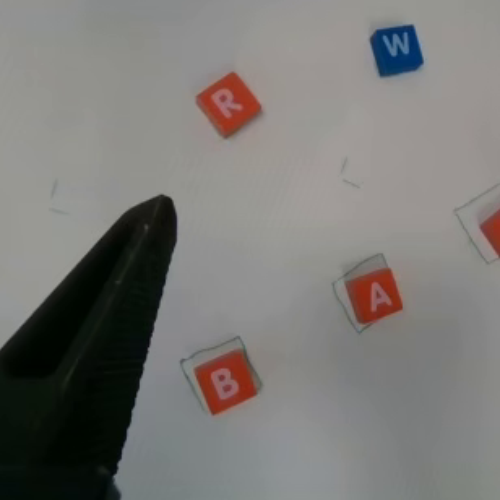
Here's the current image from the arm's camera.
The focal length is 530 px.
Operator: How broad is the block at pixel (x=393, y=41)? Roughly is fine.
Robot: That'd be about 3 cm.
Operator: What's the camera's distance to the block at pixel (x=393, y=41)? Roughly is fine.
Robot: Estimated at 37 cm.
